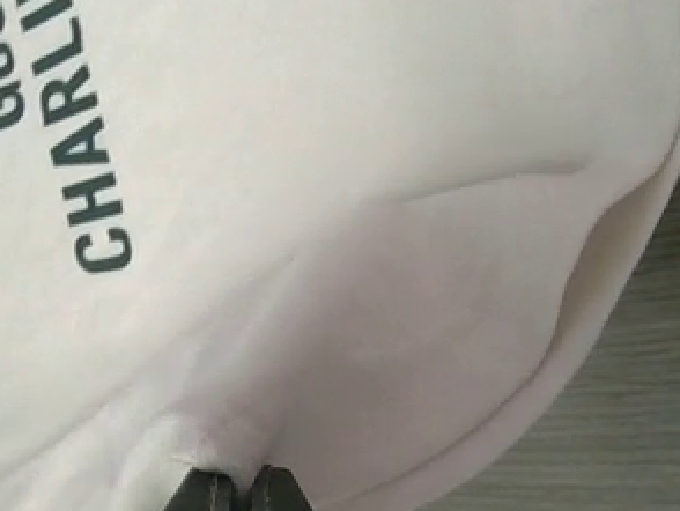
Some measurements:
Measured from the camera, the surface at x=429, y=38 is 21.4 centimeters away.
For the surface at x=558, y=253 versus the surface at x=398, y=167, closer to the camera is the surface at x=558, y=253.
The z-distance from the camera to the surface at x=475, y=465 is 17.3 centimeters.
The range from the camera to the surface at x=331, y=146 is 23.3 centimeters.
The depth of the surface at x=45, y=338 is 32.6 centimeters.
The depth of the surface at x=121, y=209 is 28.9 centimeters.
